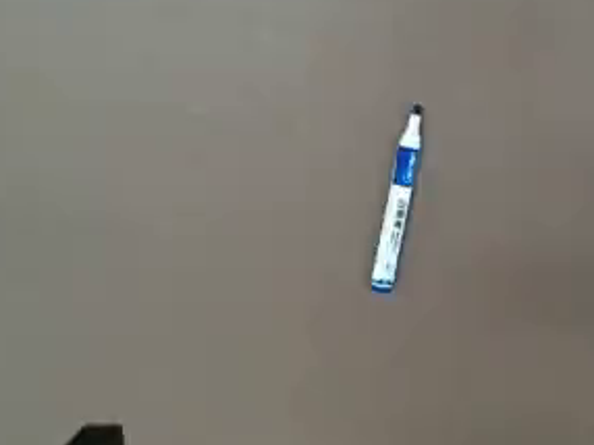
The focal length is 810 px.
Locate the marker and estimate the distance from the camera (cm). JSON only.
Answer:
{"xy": [399, 198], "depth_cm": 56.9}

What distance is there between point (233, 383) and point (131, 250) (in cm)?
12.5

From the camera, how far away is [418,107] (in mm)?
565

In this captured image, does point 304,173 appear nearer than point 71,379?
Yes

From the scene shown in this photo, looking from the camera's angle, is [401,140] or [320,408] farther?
[320,408]

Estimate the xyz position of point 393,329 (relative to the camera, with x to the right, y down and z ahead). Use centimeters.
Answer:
(7.2, 7.9, 59.8)

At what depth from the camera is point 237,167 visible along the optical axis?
597 mm

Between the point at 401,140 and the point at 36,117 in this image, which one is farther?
the point at 36,117

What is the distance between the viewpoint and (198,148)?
0.599 m

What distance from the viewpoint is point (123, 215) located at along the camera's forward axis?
0.618 metres

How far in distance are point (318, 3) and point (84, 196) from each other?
0.224 meters

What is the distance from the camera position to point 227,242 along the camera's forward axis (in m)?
0.608

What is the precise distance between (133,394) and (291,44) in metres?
0.290

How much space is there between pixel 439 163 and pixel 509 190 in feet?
0.178

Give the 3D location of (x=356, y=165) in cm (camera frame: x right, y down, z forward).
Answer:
(4.4, -4.1, 58.1)

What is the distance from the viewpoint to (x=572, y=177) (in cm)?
55.6

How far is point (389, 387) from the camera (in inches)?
23.85

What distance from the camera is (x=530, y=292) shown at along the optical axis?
0.575 m
